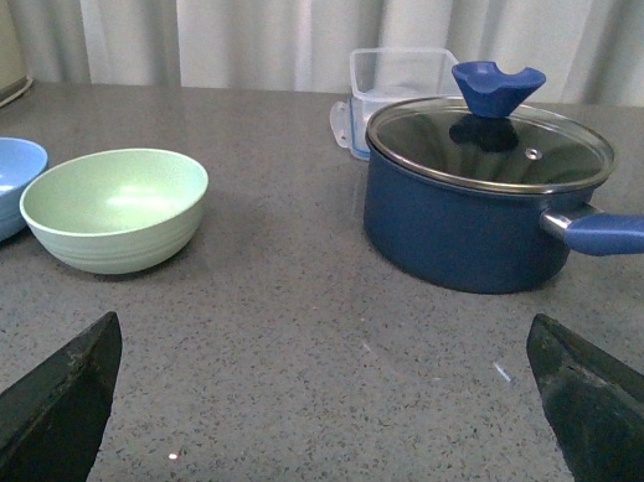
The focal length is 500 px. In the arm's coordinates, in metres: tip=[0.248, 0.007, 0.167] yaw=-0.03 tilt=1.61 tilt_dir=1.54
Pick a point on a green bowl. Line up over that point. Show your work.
Green bowl: pixel (116, 208)
Spot straight below the gripper: below the picture
Offset right in the picture ≈ -0.148 m
Offset up in the picture ≈ 0.299 m
Picture right, in the arm's axes = (cos(yaw), sin(yaw)) = (cos(-0.03), sin(-0.03)) = (1.000, -0.030)
Picture up, in the arm's axes = (-sin(yaw), cos(yaw)) = (0.030, 1.000)
Move = offset right × picture right + offset up × picture up = -0.148 × (1.000, -0.030) + 0.299 × (0.030, 1.000) = (-0.139, 0.303) m
Goal = tip + move = (0.248, 0.007) + (-0.139, 0.303) = (0.109, 0.310) m
Length of the move = √((-0.139)² + 0.303²) = 0.333 m
Lined up already (within 0.02 m)? 0.333 ≥ 0.02, so no
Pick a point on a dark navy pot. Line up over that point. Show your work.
Dark navy pot: pixel (484, 192)
Spot straight below the gripper: below the picture
Offset right in the picture ≈ 0.118 m
Offset up in the picture ≈ 0.195 m
Picture right, in the arm's axes = (cos(yaw), sin(yaw)) = (cos(-0.03), sin(-0.03)) = (1.000, -0.030)
Picture up, in the arm's axes = (-sin(yaw), cos(yaw)) = (0.030, 1.000)
Move = offset right × picture right + offset up × picture up = 0.118 × (1.000, -0.030) + 0.195 × (0.030, 1.000) = (0.124, 0.191) m
Goal = tip + move = (0.248, 0.007) + (0.124, 0.191) = (0.372, 0.198) m
Length of the move = √(0.124² + 0.191²) = 0.228 m
Lined up already (within 0.02 m)? 0.228 ≥ 0.02, so no
